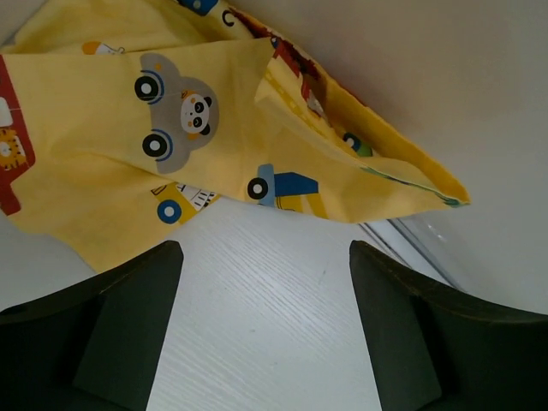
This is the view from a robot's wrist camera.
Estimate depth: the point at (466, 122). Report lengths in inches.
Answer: 8.8
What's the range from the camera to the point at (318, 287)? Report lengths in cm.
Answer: 32.6
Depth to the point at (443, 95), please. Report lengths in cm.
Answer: 21.7
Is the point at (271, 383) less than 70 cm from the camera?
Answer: yep
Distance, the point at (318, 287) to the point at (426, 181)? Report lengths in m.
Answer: 0.161
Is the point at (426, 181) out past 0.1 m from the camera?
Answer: yep
